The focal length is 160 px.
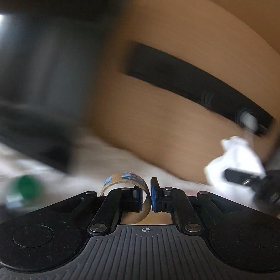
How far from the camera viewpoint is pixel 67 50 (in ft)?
0.711

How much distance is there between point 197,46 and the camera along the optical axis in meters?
0.328

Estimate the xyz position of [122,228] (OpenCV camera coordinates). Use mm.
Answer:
(-8, 37, 60)

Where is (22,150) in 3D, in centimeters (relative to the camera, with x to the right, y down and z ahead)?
(-24.8, 2.0, 27.2)

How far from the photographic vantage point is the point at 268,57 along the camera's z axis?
0.316 metres

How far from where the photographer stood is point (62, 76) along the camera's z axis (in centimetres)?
23.1

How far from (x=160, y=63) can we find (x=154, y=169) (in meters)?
0.272

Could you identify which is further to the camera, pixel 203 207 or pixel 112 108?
pixel 112 108

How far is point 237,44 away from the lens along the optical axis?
31.5cm

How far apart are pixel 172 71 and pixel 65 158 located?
291mm

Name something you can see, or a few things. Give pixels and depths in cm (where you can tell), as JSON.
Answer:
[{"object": "dark TV screen", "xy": [26, 86], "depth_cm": 22.9}, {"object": "green-capped bottle", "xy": [24, 189], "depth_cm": 22.7}, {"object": "brown tape roll", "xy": [138, 217]}, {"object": "white blanket", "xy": [93, 163], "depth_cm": 37.1}, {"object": "glove", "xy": [235, 159]}]

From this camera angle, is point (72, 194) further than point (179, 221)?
Yes

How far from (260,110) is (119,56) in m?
0.420

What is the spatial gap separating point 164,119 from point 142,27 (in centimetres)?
24.0

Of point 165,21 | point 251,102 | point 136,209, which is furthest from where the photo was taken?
point 251,102

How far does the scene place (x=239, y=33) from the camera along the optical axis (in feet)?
0.987

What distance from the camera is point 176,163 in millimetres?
464

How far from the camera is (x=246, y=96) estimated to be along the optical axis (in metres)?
0.368
